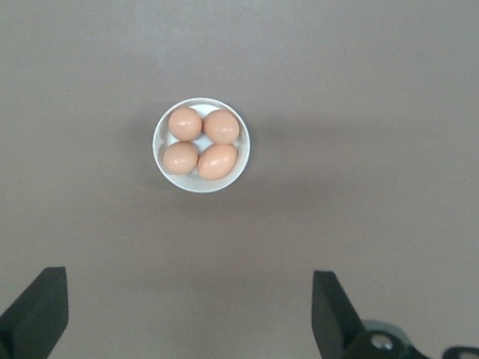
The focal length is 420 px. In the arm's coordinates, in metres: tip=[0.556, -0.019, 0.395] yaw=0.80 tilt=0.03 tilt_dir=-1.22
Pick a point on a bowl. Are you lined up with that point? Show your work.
Bowl: pixel (204, 105)
Spot straight below the gripper: (213, 137)
Offset right in the image ~ -0.011 m
Offset up in the image ~ 0.036 m
Image right, in the arm's axes = (cos(yaw), sin(yaw)) = (cos(0.80), sin(0.80)) = (0.697, 0.717)
Image up, in the arm's axes = (-sin(yaw), cos(yaw)) = (-0.717, 0.697)
Move = offset right * image right + offset up * image up = -0.011 * (0.697, 0.717) + 0.036 * (-0.717, 0.697) = (-0.033, 0.017) m
New position = tip + move = (0.556, -0.019) + (-0.033, 0.017) = (0.523, -0.002) m
Distance to move = sqrt((-0.033)**2 + 0.017**2) = 0.037 m
Lined up (within 0.02 m)? 0.037 >= 0.02, so no
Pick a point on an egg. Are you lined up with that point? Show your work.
Egg: pixel (216, 161)
Spot straight below the gripper: (213, 137)
Offset right in the image ~ 0.005 m
Offset up in the image ~ -0.028 m
Image right, in the arm's axes = (cos(yaw), sin(yaw)) = (cos(0.80), sin(0.80)) = (0.697, 0.717)
Image up, in the arm's axes = (-sin(yaw), cos(yaw)) = (-0.717, 0.697)
Move = offset right * image right + offset up * image up = 0.005 * (0.697, 0.717) + (-0.028) * (-0.717, 0.697) = (0.024, -0.016) m
New position = tip + move = (0.556, -0.019) + (0.024, -0.016) = (0.580, -0.035) m
Distance to move = sqrt(0.024**2 + (-0.016)**2) = 0.029 m
Lined up (within 0.02 m)? 0.029 >= 0.02, so no
